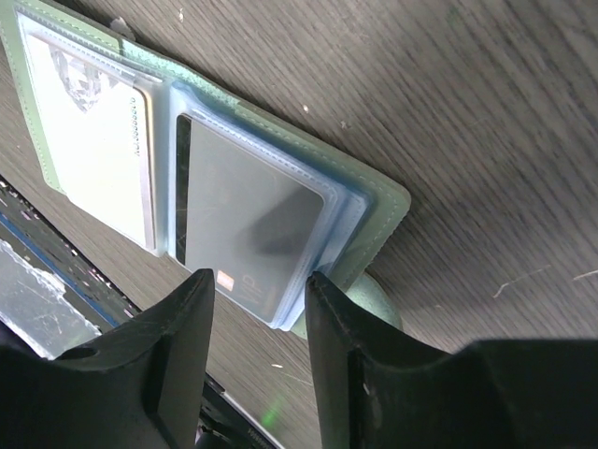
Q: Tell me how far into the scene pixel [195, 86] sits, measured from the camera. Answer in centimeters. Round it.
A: 12 centimeters.
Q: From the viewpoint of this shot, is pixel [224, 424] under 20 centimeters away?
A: No.
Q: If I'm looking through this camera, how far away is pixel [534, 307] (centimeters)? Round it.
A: 12 centimeters.
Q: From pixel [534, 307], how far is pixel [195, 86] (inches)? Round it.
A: 5 inches.
